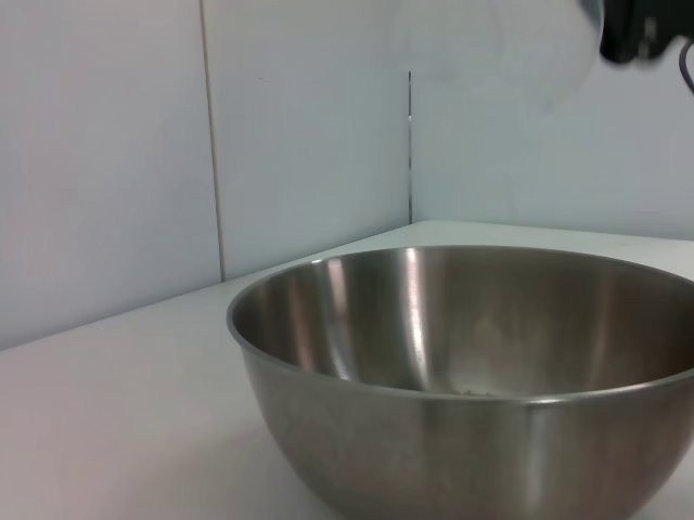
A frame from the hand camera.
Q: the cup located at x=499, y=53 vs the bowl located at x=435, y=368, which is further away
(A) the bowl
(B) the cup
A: (B) the cup
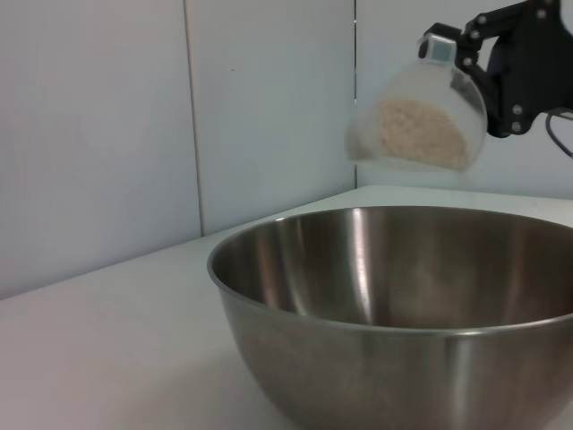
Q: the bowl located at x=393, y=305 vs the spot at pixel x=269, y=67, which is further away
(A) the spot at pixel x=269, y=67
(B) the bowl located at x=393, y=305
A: (A) the spot at pixel x=269, y=67
